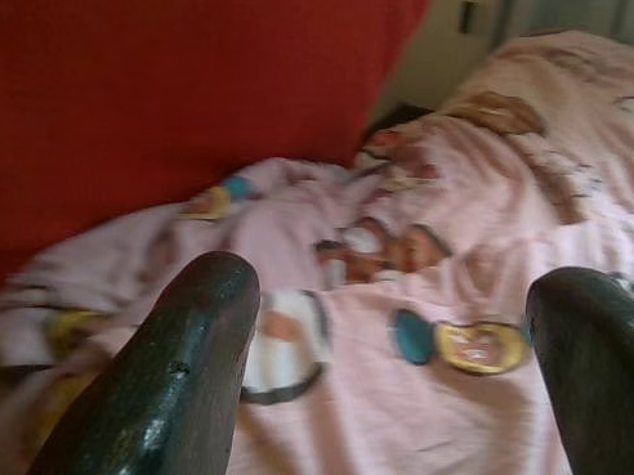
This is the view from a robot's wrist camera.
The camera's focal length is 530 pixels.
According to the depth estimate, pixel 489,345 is 16in from the camera.
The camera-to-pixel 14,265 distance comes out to 17in.
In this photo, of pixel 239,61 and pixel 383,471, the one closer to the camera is pixel 383,471.
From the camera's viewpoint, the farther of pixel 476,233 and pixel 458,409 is pixel 476,233.
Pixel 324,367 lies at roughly 15in from the camera.
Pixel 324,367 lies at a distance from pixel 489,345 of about 6in.
